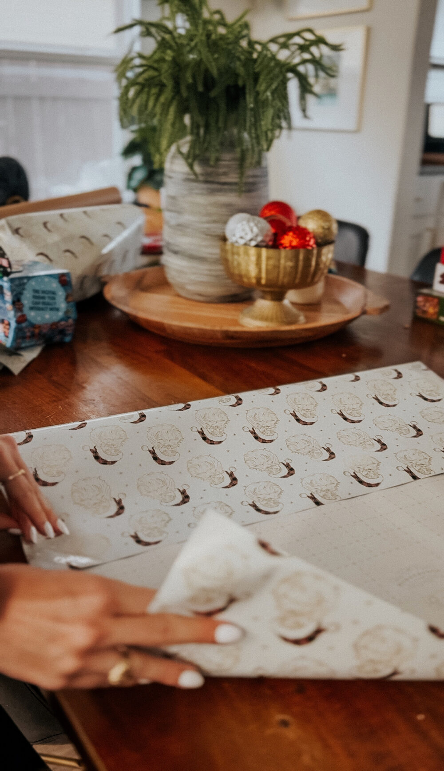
pixel (425, 586) depth value: 86 centimetres
farther from lens, the gold footed bowl or the framed picture on wall at (335, 88): The framed picture on wall
estimated depth of the ceramic striped vase: 142 centimetres
